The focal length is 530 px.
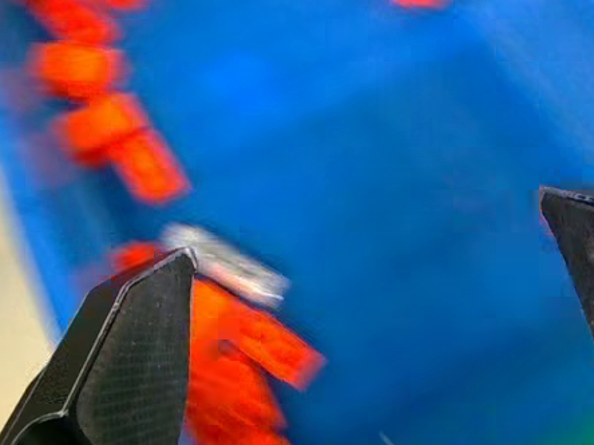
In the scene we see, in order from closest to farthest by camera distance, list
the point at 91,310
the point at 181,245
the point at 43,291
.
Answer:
the point at 91,310 → the point at 43,291 → the point at 181,245

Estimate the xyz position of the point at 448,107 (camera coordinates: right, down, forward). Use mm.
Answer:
(72, -55, 247)

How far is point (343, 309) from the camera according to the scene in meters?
0.21

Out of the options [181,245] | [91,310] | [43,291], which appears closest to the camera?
[91,310]

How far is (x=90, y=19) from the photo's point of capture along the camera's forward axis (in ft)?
0.81

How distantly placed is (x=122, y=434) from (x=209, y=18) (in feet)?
0.74

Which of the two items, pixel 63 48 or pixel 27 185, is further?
pixel 63 48

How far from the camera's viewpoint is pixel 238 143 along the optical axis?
0.24 m

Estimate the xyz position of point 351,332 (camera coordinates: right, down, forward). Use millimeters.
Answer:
(22, 44, 212)

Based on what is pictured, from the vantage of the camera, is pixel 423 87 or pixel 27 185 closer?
pixel 27 185

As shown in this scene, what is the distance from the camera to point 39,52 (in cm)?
23.7

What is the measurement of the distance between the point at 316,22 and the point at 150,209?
0.402 ft

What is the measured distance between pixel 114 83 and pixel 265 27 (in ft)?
0.25

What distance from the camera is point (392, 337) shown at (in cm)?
21.2

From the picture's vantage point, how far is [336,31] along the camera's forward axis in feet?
0.84

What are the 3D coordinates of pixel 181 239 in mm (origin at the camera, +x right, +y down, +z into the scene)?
(-47, 7, 216)

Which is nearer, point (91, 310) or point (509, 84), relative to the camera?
point (91, 310)

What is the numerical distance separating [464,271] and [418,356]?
4.2cm

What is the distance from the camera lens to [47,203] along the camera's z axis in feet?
0.57

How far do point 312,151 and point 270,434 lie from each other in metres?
0.12

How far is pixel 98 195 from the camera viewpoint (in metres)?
0.22

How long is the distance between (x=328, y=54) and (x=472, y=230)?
0.355 feet

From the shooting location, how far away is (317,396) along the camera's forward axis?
0.20 m
